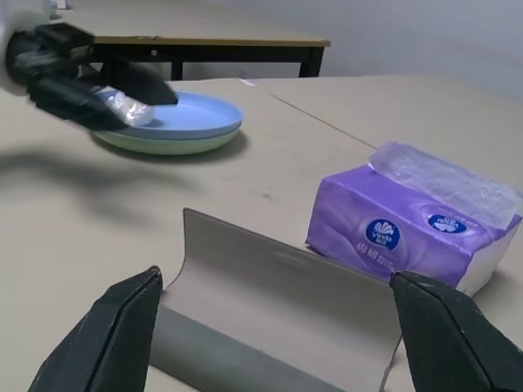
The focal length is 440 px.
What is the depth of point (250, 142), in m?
0.559
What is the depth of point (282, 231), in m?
0.383
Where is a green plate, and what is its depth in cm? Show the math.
Location: (160, 147)
Endpoints: (111, 144), (229, 141)
Size in pixels = √((229 − 111)² + (144 − 141)²) = 118 px
Real size ≈ 13.0 cm
Depth = focal length × real size ÷ size in pixels = 440 × 13.0 ÷ 118 = 48.5 cm
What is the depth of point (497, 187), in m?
0.290
